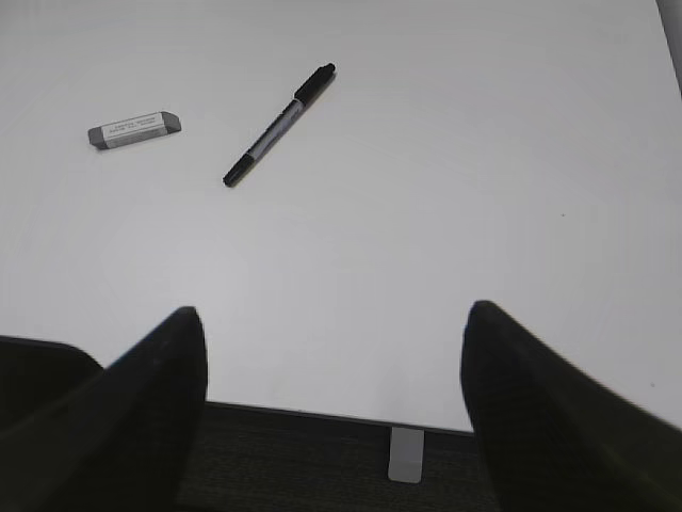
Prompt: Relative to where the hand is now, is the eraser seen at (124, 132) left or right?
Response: left

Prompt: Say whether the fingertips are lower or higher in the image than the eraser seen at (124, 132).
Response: lower

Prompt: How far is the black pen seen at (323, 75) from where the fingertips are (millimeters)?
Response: approximately 338 millimeters

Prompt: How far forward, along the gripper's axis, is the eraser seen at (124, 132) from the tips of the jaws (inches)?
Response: approximately 11.3 inches

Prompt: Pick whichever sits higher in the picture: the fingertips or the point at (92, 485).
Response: the fingertips

